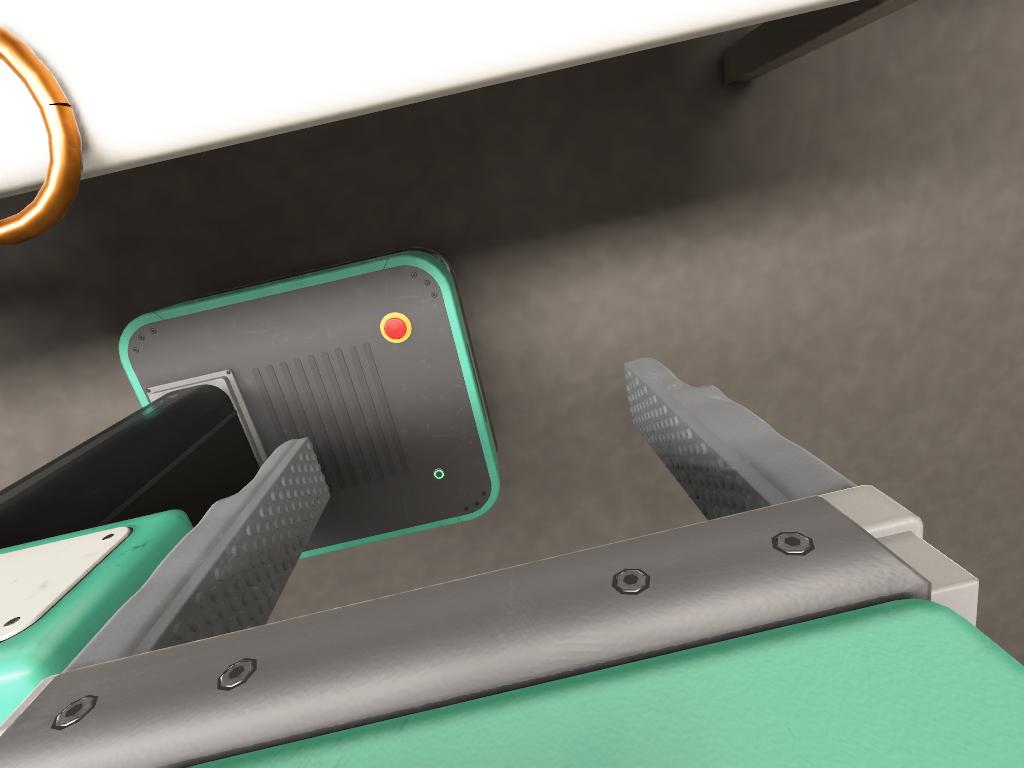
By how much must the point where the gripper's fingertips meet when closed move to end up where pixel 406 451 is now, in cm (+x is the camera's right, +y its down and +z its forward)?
(-16.2, 9.6, 69.1)

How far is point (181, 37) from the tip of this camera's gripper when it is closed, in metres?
0.225

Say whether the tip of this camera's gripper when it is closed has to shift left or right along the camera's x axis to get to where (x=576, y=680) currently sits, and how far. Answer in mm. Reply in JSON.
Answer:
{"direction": "right", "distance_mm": 20}

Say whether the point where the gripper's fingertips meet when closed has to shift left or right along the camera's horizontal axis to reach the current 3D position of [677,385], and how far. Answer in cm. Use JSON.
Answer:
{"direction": "right", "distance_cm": 6.0}

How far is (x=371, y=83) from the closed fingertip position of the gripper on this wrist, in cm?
18.1

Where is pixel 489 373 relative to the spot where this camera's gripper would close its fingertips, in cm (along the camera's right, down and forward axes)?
(-3.4, -3.8, 92.5)

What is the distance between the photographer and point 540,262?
104.6 centimetres

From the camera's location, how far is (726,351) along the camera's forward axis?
44.51 inches

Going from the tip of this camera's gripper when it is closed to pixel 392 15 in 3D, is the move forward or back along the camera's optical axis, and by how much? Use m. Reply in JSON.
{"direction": "forward", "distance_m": 0.055}

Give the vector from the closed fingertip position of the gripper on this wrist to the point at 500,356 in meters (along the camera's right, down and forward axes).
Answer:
(-0.011, -0.074, 0.915)

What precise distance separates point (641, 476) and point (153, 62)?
1.133m

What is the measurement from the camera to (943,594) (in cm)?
6.8

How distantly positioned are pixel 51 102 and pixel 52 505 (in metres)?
0.407

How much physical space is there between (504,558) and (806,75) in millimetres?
1169

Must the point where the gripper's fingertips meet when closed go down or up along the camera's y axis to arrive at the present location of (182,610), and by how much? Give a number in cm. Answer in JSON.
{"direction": "down", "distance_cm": 2.7}

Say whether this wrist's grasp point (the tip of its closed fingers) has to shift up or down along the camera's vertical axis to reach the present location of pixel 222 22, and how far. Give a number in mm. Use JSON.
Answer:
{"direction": "up", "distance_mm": 178}

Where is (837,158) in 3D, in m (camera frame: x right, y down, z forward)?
(0.633, -0.438, 1.024)

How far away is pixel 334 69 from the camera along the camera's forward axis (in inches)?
9.66

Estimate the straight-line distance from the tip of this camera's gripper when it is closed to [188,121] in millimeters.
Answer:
209

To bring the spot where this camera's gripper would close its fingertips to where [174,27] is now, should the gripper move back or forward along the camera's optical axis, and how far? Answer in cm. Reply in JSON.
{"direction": "forward", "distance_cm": 5.1}
